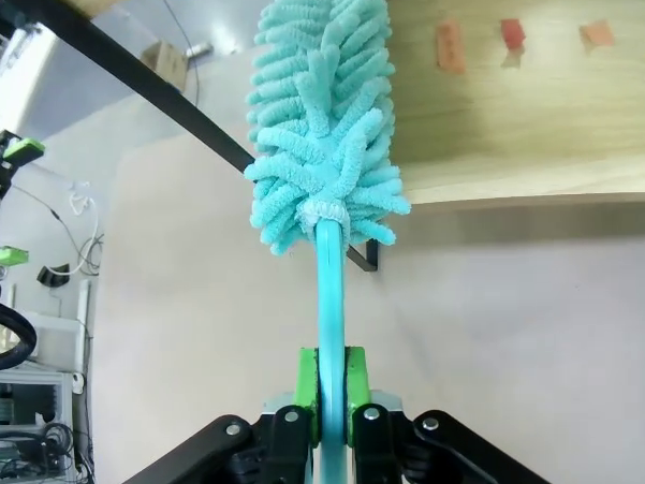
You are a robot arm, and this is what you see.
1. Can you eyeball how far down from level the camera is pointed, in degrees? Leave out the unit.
65
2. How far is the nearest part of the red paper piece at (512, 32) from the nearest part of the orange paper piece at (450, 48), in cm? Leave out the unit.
2.8
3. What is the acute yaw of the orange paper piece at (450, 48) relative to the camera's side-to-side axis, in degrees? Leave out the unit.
80
